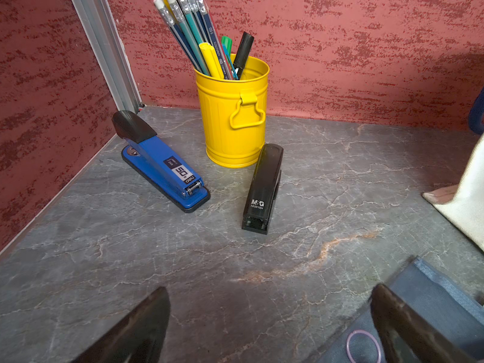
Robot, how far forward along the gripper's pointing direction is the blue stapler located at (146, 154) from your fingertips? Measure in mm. 157
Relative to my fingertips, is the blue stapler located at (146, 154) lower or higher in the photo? higher
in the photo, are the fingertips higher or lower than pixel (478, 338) higher
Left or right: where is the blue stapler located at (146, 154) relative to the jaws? left
